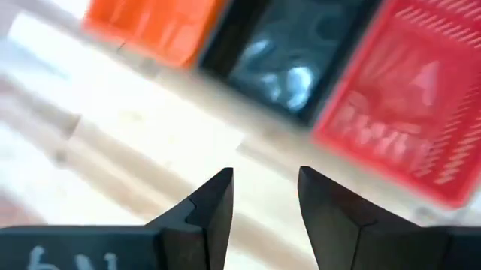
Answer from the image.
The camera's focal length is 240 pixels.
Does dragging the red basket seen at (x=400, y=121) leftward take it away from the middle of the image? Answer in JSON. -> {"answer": "no"}
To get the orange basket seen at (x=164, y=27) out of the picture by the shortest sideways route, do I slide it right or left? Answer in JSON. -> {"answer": "left"}
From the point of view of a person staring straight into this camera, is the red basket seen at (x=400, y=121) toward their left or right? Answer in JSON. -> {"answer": "left"}
